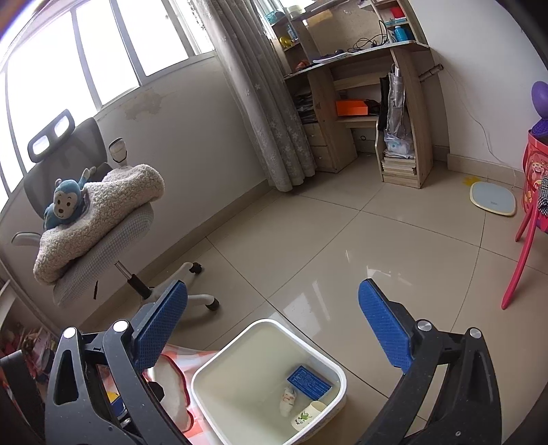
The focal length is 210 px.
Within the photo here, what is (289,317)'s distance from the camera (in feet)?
2.15

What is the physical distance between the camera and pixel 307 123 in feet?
4.04

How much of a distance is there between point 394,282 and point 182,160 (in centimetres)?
125.2

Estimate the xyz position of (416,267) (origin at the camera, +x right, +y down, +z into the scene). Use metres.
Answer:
(0.482, 0.149, 0.587)

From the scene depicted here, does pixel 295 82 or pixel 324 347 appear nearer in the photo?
pixel 324 347

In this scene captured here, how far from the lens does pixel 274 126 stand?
1114 mm

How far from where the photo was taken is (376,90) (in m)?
0.99

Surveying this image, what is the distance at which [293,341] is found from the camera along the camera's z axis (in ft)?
1.12

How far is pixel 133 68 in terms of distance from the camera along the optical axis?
79.8cm

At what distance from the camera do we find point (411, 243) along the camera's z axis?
672 mm

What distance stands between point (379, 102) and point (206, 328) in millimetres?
1511

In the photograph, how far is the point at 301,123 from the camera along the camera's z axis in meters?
1.23

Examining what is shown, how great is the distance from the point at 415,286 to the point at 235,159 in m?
1.25

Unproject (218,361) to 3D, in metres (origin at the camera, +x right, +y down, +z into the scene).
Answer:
(-0.107, 0.264, 0.331)

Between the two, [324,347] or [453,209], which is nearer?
[324,347]

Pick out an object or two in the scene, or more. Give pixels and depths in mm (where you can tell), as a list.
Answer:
- small paper cup (306, 414)
- white plastic bin (239, 369): 358 mm

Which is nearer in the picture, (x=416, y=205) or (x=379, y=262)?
(x=379, y=262)

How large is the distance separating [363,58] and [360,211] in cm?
89.2
